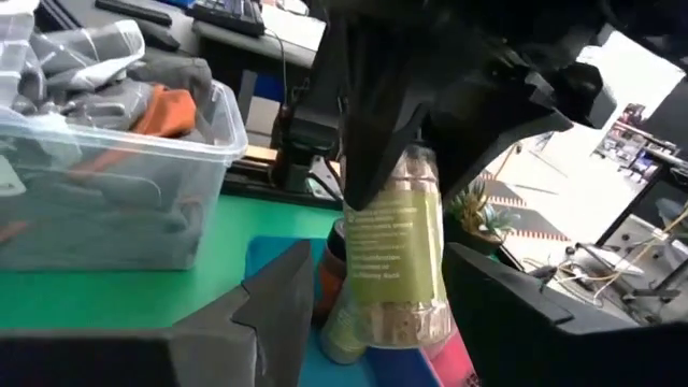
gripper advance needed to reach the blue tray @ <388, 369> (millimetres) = 136
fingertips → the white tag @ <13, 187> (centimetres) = 28.3
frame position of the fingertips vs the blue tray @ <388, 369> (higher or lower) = higher
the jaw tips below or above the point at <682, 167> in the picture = below
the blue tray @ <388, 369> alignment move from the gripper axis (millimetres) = 24 to the right; 195 down
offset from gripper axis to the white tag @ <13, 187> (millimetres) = 248 to the left; 25 down
